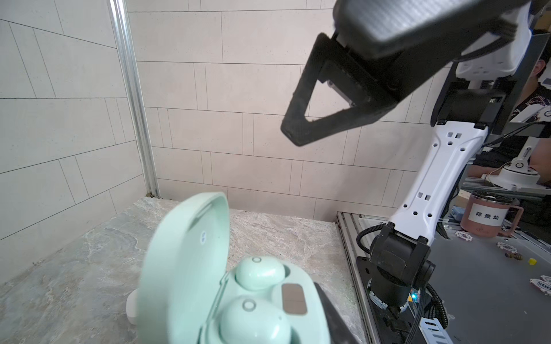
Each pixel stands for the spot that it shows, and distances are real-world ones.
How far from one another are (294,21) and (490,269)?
0.770 metres

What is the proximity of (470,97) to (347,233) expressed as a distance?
1.295 ft

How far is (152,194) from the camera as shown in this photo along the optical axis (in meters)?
0.784

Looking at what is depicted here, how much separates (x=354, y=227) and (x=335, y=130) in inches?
22.13

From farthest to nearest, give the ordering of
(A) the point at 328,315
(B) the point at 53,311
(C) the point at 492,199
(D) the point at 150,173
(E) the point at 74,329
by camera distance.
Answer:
(D) the point at 150,173 → (C) the point at 492,199 → (B) the point at 53,311 → (E) the point at 74,329 → (A) the point at 328,315

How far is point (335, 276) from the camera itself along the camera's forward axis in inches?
17.48

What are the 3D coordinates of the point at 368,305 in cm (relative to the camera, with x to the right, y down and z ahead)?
(20.1, 22.3, 37.3)

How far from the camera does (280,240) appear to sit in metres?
0.545

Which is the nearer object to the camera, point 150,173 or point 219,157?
point 219,157

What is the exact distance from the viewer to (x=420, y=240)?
1.015 ft

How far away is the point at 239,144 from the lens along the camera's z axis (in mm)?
667

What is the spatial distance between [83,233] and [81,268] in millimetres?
176

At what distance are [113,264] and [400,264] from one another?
0.598 meters

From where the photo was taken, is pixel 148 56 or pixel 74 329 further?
pixel 148 56

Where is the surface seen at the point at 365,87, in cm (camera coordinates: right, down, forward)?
(6.4, -5.8, 12.4)

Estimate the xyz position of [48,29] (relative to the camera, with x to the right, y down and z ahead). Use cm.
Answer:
(-49.2, -32.7, 43.7)

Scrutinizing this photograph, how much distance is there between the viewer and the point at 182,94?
63.9 cm

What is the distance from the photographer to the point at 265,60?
0.562 metres

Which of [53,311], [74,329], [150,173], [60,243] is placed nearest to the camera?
[74,329]

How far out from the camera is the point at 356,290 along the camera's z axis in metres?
0.411

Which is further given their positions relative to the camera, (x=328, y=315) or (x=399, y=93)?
(x=399, y=93)

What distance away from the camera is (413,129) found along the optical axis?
0.558 meters

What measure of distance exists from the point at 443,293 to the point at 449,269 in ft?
0.302
